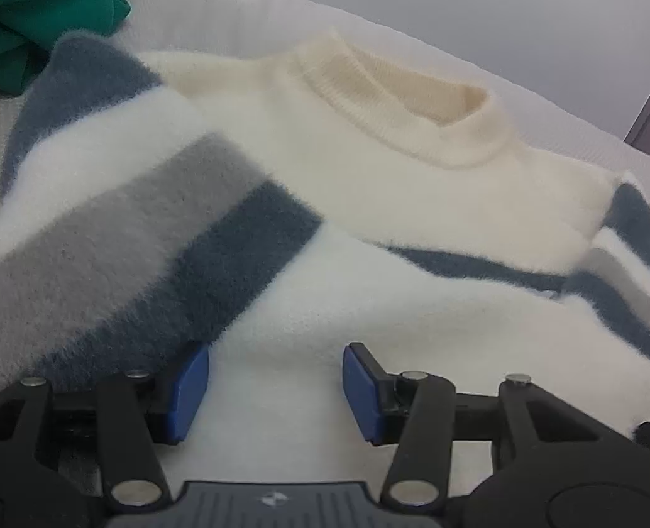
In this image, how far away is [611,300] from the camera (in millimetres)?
265

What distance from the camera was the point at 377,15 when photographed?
1.247m

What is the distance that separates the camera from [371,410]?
0.365 ft

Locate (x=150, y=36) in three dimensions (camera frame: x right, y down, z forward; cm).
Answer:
(-14.9, -19.7, 35.4)

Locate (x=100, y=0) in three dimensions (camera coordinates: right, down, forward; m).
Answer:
(-0.169, -0.201, 0.289)

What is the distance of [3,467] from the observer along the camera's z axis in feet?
0.184

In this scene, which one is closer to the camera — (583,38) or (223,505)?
(223,505)

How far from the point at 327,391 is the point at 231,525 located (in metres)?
0.114

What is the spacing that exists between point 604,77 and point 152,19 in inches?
63.32

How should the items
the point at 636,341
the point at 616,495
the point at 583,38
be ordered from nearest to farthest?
1. the point at 616,495
2. the point at 636,341
3. the point at 583,38

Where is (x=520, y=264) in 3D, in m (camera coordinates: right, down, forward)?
(0.118, 0.002, 0.268)

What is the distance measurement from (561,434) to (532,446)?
0.050ft

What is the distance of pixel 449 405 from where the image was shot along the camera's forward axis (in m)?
0.094

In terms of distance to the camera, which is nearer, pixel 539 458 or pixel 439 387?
pixel 539 458

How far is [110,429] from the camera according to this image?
7.6cm

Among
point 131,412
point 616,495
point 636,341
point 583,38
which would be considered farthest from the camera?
point 583,38

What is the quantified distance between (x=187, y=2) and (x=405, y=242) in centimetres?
37.7

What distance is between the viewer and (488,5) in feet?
4.004

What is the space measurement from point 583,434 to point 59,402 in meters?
0.108

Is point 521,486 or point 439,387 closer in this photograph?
point 521,486

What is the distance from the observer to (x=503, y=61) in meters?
1.334

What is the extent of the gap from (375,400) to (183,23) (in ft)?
1.345

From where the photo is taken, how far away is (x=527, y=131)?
1.659ft
